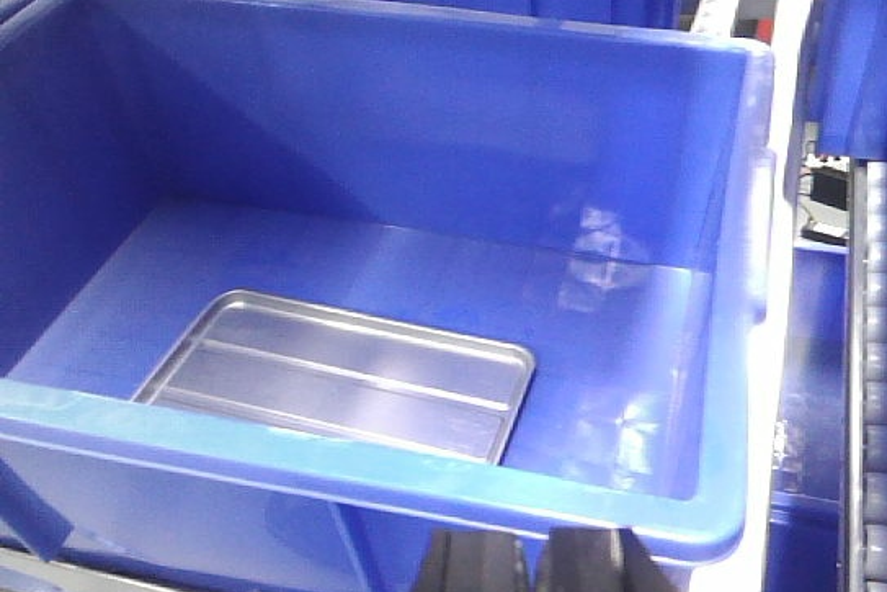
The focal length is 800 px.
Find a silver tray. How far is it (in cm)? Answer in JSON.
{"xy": [334, 386], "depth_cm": 51.8}
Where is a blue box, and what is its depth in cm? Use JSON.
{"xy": [721, 295], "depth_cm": 33.6}
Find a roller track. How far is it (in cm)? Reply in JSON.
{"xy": [884, 458], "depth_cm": 48.4}
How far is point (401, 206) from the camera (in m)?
0.612
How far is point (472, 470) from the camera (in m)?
0.279
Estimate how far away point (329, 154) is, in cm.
59.2
